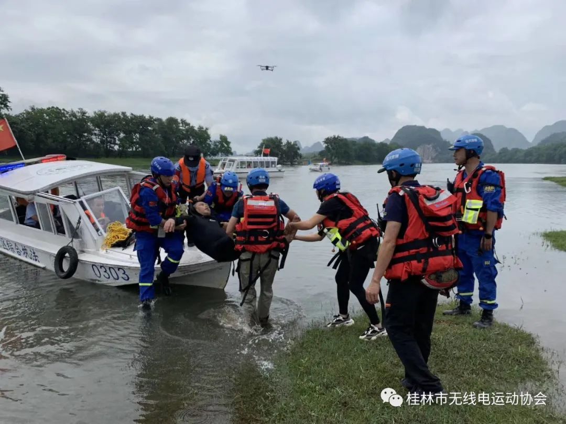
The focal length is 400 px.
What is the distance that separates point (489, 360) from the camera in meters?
4.34

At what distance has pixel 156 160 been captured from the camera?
6.12 m

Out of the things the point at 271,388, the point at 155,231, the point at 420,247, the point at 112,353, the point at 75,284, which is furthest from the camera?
the point at 75,284

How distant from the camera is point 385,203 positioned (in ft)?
11.5

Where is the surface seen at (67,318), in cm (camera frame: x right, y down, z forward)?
(-350, 172, 647)

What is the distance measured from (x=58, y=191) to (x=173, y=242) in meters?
4.47

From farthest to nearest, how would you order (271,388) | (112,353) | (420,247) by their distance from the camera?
(112,353), (271,388), (420,247)

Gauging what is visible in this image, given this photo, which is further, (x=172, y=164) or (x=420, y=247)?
(x=172, y=164)

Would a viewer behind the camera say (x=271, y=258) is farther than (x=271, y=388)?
Yes

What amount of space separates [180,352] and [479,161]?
480cm

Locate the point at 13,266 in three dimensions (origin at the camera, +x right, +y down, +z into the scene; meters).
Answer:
(-6.36, 1.28, 9.43)

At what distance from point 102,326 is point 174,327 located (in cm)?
113

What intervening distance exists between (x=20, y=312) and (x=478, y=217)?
24.1ft

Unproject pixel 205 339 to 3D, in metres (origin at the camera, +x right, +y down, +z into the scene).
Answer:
(-1.09, 1.79, 5.61)

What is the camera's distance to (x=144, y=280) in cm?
638

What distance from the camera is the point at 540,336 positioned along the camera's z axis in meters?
5.27

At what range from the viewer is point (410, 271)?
3.35 meters

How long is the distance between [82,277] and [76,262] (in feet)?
2.29

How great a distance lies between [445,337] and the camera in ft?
15.9

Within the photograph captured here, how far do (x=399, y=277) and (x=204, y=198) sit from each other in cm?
435

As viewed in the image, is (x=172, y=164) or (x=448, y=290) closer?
(x=448, y=290)

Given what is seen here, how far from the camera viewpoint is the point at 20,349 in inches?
213

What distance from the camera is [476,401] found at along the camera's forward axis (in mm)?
3582
